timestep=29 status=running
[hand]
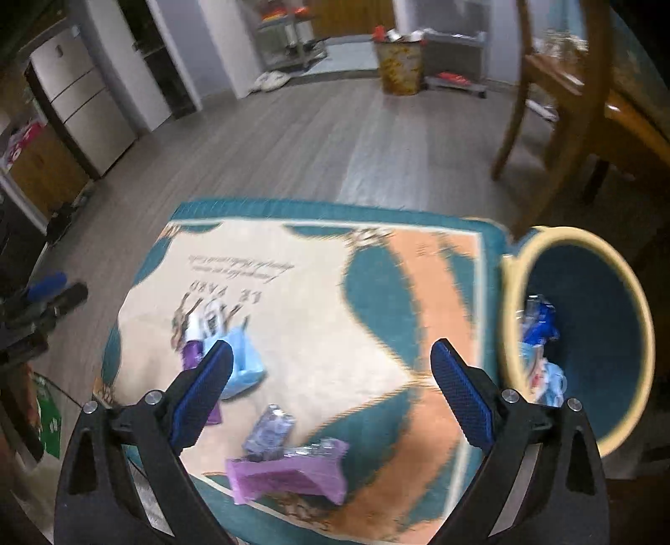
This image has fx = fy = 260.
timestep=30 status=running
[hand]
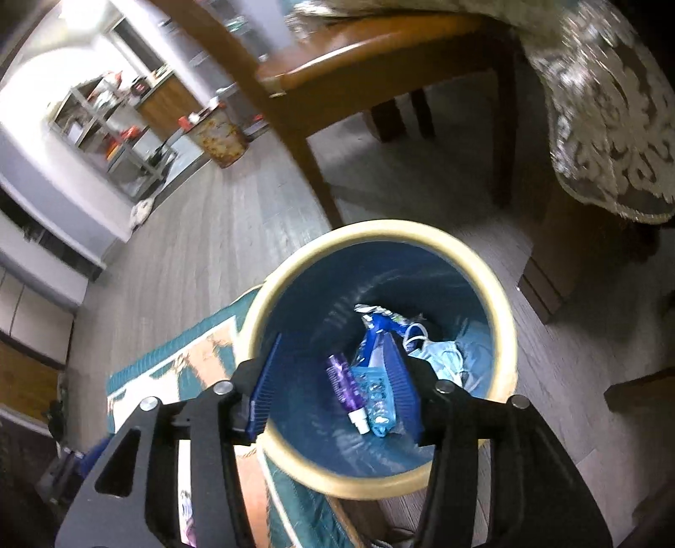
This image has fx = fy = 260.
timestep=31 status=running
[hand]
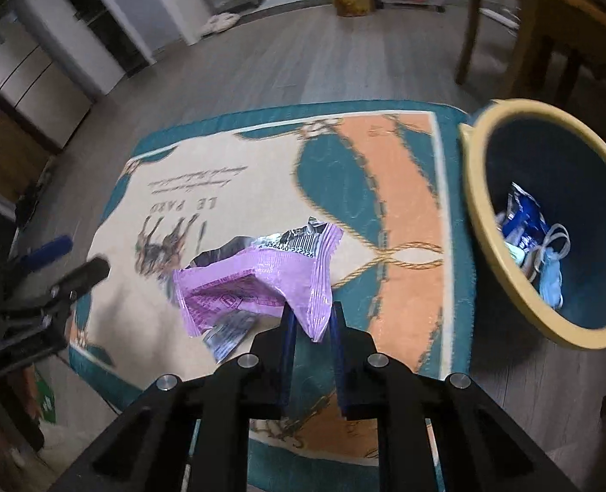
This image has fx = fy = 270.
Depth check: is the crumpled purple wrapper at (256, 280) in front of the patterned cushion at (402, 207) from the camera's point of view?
Yes.
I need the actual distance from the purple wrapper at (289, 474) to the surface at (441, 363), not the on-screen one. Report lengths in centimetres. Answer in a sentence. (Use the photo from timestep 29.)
From the purple wrapper at (289, 474) to the surface at (441, 363) it is 15.6 cm.
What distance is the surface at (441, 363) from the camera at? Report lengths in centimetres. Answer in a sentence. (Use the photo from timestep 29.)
The camera sees the surface at (441, 363) at a depth of 9.8 cm.
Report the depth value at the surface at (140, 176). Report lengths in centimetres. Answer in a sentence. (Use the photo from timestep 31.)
The range from the camera to the surface at (140, 176) is 35.3 cm.
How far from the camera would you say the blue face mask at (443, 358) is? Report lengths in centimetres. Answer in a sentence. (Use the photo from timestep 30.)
From the lens, the blue face mask at (443, 358) is about 35.4 cm away.
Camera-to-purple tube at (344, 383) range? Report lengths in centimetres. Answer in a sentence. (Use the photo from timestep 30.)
Measured from the camera, the purple tube at (344, 383) is 35.2 cm away.
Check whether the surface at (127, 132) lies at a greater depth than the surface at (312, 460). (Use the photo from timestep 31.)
Yes.
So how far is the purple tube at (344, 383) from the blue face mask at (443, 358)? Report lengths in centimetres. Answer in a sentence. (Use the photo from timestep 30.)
A string stretched from the purple tube at (344, 383) to the blue face mask at (443, 358) would measure 15.4 cm.
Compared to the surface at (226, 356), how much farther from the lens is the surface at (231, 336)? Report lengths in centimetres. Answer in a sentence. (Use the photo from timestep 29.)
Taking the surface at (226, 356) as the reference, the surface at (231, 336) is farther away by 14.6 cm.
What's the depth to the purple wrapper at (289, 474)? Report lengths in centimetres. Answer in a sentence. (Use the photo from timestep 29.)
From where the picture was taken, the purple wrapper at (289, 474) is about 15.7 cm away.
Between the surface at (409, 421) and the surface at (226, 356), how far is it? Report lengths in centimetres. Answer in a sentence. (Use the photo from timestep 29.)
The surface at (226, 356) and the surface at (409, 421) are 16.9 cm apart.
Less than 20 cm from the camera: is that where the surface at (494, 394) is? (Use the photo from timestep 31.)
No.
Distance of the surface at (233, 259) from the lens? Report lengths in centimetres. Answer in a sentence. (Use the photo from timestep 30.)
The depth at the surface at (233, 259) is 77.2 cm.
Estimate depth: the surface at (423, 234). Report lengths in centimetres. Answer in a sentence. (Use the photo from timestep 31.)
From the look of it, the surface at (423, 234) is 20.0 cm from the camera.
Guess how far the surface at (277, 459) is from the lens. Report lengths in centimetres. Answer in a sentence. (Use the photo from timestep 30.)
The surface at (277, 459) lies at roughly 18.6 cm from the camera.
